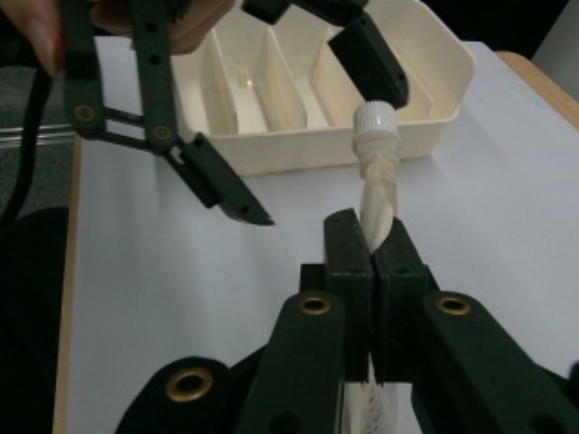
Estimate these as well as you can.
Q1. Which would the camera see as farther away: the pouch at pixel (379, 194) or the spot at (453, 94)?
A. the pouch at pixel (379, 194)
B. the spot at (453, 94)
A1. B

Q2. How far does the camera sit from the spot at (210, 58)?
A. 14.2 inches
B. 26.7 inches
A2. A

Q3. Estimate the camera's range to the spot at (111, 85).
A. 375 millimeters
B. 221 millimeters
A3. A

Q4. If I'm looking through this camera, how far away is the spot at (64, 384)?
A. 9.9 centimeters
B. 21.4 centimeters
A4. B

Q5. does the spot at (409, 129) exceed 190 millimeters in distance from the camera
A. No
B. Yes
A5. B

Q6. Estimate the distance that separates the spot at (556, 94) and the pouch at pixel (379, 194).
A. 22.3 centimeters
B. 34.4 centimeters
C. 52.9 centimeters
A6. C

